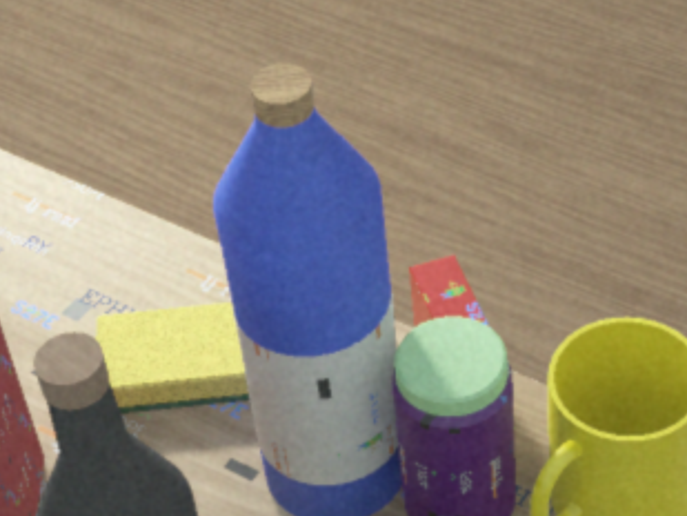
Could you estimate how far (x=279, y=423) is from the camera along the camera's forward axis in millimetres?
1035

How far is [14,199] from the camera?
1.311m

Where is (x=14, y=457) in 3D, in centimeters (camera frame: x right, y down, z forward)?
(-19.0, 11.5, 107.2)

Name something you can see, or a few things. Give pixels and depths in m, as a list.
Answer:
- bottle [312,305]: 0.952 m
- mug [623,399]: 1.096 m

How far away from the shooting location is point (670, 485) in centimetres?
102.5

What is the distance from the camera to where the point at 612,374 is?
1.079 metres

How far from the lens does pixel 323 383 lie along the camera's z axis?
0.998 meters

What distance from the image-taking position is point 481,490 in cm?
103.4

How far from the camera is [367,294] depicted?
968 millimetres

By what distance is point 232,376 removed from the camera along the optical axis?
1147mm
